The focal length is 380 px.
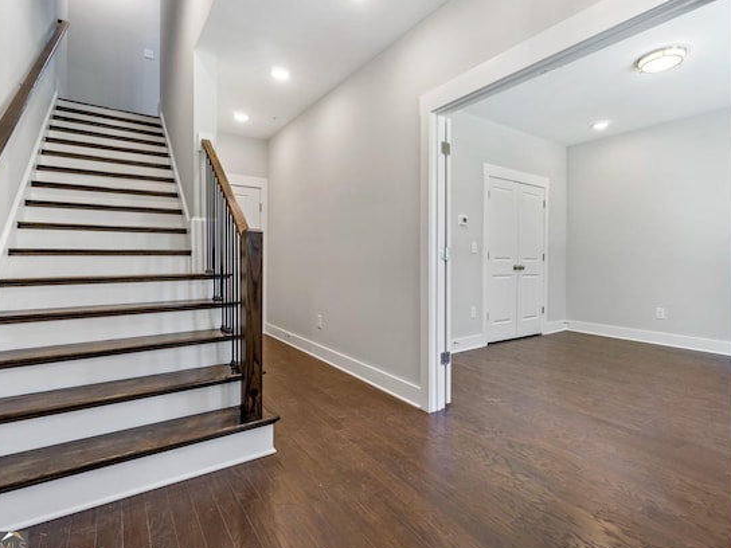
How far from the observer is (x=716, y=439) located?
6.79 feet

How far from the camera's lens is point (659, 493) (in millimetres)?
1617

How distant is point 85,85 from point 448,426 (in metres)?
6.39

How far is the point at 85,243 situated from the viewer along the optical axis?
2.66 metres

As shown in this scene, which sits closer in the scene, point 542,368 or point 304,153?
point 542,368

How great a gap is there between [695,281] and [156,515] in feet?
17.3

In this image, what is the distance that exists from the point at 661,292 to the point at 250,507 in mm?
4936

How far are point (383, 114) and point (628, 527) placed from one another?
281 centimetres

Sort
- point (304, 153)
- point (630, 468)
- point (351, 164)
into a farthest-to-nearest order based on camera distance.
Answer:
point (304, 153) → point (351, 164) → point (630, 468)

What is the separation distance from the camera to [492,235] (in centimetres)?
443

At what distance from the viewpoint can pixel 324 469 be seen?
6.00ft

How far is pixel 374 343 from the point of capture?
3069mm

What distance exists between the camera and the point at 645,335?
449 centimetres

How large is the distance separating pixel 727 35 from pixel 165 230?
4.27 metres

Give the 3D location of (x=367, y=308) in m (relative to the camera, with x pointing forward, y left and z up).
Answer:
(3.15, -0.02, -0.29)

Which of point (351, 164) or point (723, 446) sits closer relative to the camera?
point (723, 446)

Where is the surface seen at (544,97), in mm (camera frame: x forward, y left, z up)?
(3614, -1746, 1718)

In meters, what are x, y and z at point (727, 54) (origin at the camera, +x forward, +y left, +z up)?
(2.77, -2.72, 1.65)

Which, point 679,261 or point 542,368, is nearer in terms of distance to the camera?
point 542,368

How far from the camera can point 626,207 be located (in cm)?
466

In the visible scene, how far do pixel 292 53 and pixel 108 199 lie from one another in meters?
1.91

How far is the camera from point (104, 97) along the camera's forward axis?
5.43 m

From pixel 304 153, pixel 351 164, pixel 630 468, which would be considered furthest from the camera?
pixel 304 153
